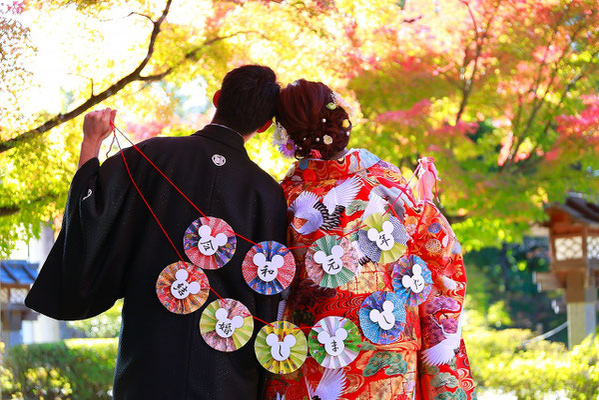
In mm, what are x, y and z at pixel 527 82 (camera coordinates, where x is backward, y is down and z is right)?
(-6938, -1086, 2112)

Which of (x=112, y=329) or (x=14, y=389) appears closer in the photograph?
(x=14, y=389)

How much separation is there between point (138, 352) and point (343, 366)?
60 centimetres

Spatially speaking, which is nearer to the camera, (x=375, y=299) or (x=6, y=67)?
(x=375, y=299)

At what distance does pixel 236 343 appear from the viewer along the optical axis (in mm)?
2186

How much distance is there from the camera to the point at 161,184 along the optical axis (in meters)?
2.22

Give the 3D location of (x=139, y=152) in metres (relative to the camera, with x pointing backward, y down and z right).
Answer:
(-2.24, -0.14, -0.48)

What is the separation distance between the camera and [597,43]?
646 centimetres

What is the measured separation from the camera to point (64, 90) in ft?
15.1

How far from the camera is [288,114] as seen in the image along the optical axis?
2.36 m

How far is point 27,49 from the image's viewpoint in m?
3.68

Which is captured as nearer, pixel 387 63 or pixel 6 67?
pixel 6 67

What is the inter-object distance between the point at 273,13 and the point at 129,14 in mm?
1131

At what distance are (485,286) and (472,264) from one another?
59cm

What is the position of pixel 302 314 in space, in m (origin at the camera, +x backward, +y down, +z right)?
(-2.31, 0.35, 0.01)

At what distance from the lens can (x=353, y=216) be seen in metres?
2.34

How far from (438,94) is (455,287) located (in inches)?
183

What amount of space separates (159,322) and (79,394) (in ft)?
17.2

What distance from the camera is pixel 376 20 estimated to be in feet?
18.1

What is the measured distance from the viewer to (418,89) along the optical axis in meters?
6.86

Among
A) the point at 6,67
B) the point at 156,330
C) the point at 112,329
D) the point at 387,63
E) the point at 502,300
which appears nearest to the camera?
the point at 156,330

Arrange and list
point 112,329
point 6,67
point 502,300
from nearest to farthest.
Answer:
1. point 6,67
2. point 112,329
3. point 502,300

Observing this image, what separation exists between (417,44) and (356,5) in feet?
5.65
